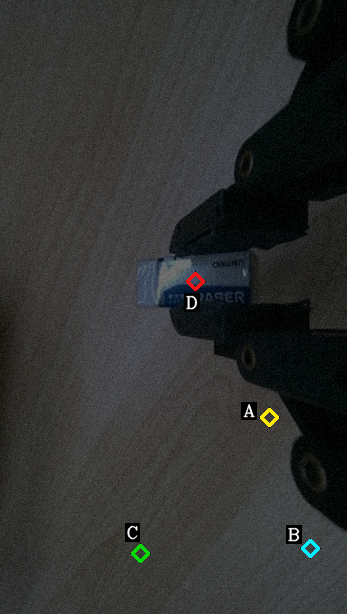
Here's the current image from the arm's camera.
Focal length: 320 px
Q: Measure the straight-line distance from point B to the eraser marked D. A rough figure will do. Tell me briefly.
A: The eraser marked D lies at a distance from point B of about 5 inches.
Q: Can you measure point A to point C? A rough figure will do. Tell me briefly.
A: As the crow flies, point A to point C is 4 inches.
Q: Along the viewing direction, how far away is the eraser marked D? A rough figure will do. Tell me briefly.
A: From where the picture was taken, the eraser marked D is about 4 inches away.
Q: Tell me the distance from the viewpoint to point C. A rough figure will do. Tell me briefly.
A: The distance from the camera to point C is 7 inches.
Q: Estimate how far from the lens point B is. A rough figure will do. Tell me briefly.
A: The range from the camera to point B is 5 inches.
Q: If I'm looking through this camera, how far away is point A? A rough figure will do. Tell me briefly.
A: The range from the camera to point A is 5 inches.
